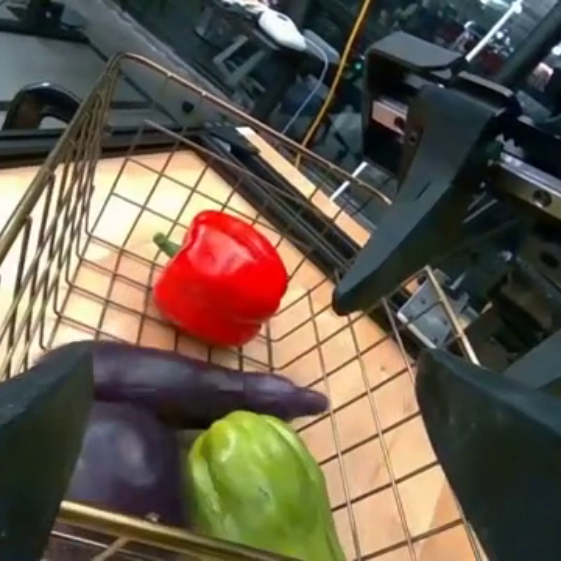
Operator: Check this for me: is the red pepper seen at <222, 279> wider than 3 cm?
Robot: Yes
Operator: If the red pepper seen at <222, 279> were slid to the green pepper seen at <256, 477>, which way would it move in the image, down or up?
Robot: Down
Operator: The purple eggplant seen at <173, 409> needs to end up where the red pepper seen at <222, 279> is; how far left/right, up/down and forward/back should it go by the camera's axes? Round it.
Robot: 2 cm to the right, 6 cm up, 6 cm forward
